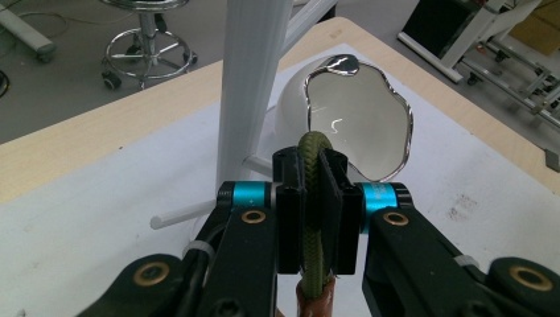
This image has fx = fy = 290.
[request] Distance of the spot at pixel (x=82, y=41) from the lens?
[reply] About 4.3 feet
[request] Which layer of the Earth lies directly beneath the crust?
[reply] The mantle
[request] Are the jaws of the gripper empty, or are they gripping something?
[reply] Gripping something
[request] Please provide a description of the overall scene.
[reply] A black robotic gripper with bright blue fittings holds a green, cord-like item above a table with a white surface and a light wooden edge. A white post with pegs and a rounded white object with a wavy, shiny silver rim stand beyond it. The grey floor in the background holds a wheeled stool base and other wheeled furniture.
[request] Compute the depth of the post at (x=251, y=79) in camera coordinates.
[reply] About 0.3 feet
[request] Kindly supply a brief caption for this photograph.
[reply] Robotic gripper at work beside a white peg stand
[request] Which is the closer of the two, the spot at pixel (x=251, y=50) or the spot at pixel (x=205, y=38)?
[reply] The spot at pixel (x=251, y=50)
